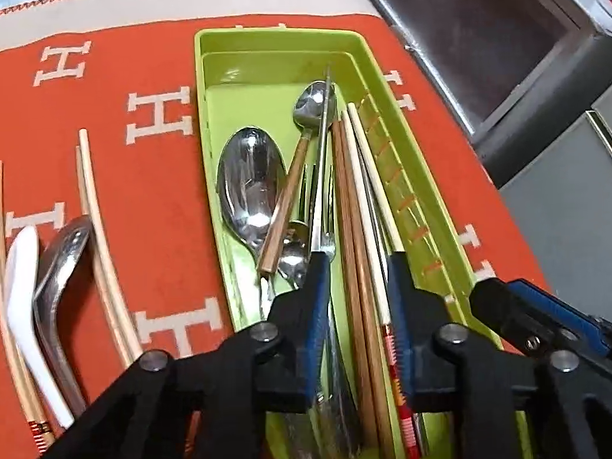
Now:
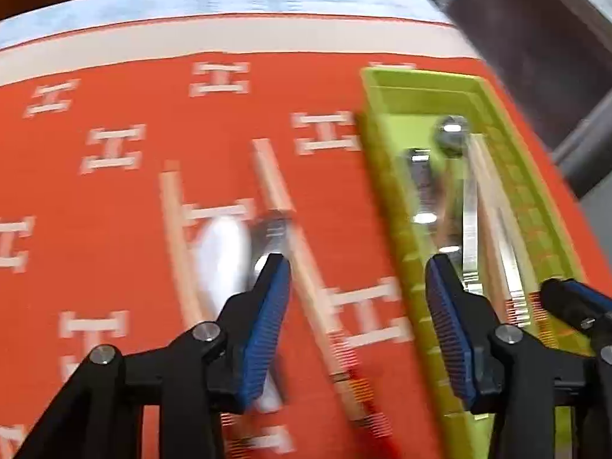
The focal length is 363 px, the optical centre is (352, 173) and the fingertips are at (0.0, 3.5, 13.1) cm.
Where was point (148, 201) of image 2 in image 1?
out of view
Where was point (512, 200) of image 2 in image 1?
[388, 189]
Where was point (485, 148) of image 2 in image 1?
[356, 120]
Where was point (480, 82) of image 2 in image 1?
[360, 40]
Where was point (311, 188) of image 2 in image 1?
[133, 185]
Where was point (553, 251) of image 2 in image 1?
[444, 259]
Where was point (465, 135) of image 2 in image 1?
[326, 106]
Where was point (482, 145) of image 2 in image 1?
[353, 117]
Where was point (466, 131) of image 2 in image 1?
[331, 101]
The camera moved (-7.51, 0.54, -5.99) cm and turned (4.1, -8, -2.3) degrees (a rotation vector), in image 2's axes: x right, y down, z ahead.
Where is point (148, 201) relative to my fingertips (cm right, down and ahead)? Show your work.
In image 1: out of view, so can't triangulate
Estimated depth: about 22.6 cm
Right of the camera: about -14.4 cm
Down from the camera: about 2.0 cm
Offset = (right, down, depth) - fingertips = (-14.4, 2.0, 22.6) - (0.0, 3.5, 13.1) = (-14.4, -1.5, 9.5) cm
Would closing now pinch that exact spot? no
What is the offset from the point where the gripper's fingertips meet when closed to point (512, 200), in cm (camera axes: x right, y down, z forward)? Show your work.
In image 1: (388, 189)
Lens distortion: too large to triangulate
Estimated depth: about 28.2 cm
Right of the camera: about 13.3 cm
Down from the camera: about 2.3 cm
Offset = (right, down, depth) - fingertips = (13.3, 2.3, 28.2) - (0.0, 3.5, 13.1) = (13.3, -1.2, 15.1) cm
Would closing now pinch that exact spot? no
